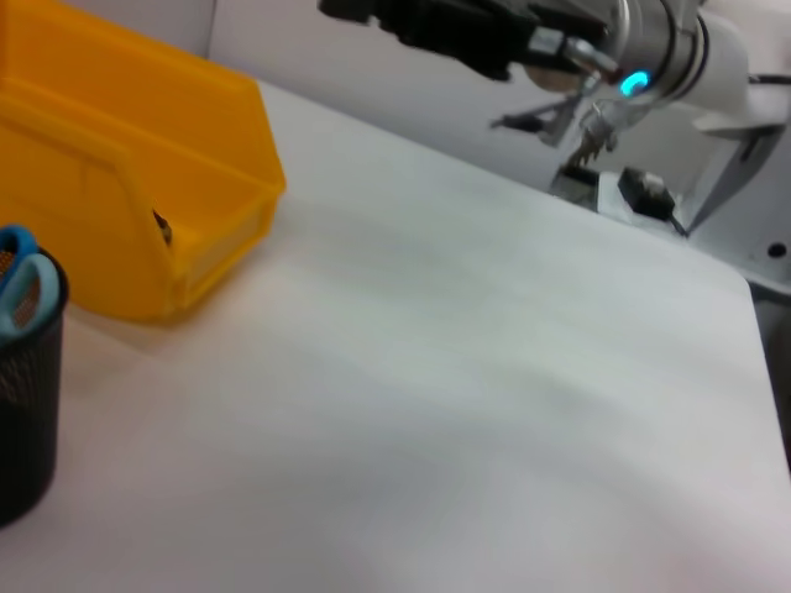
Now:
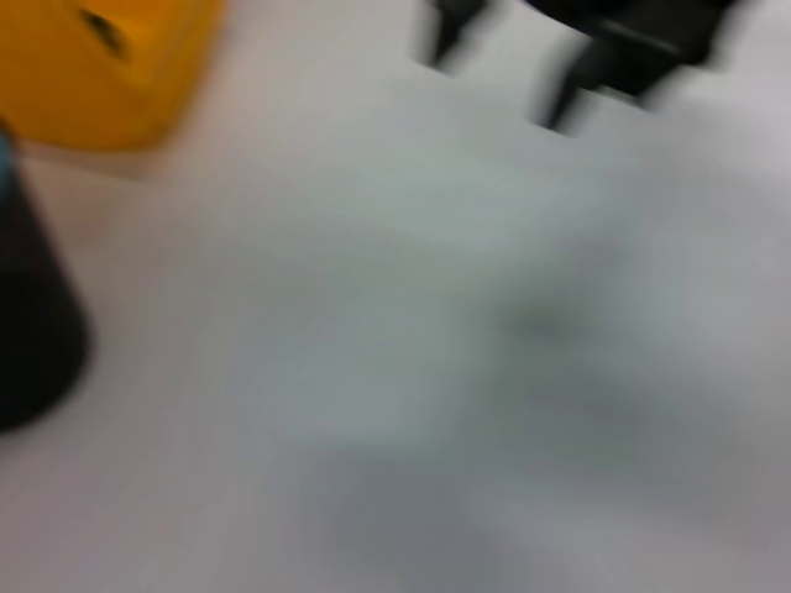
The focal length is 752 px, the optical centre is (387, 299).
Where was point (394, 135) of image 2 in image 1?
[399, 381]
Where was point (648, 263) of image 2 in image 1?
[606, 555]
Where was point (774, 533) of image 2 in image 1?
out of view
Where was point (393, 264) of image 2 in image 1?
[373, 495]
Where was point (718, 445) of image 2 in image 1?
out of view
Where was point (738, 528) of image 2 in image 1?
out of view
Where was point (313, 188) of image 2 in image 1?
[317, 408]
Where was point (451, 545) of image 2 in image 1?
out of view
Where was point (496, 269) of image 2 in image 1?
[465, 524]
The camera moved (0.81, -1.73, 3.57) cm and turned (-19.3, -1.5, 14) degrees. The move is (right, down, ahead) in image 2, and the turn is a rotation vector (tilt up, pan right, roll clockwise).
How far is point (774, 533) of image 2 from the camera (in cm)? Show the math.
Match in image 1: out of view, so can't triangulate
Estimated depth: about 29.9 cm
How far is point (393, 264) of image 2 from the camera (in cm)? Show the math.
Match in image 1: (373, 495)
Lens distortion: small
With the camera's turn undone = (373, 495) rotated by (19.3, 1.5, -14) degrees = (409, 235)
Parallax in y = 235 - 264 = -29 px
Pixels from centre = 235 - 299 = -64 px
Depth = (focal length * move down - pixels from centre * move ahead) / parallax = (752 * (-1.73) - (-64) * 3.57) / (-29) = (-1300.96 - (-228.48)) / (-29) = -1072.48 / (-29) = 37.0 cm
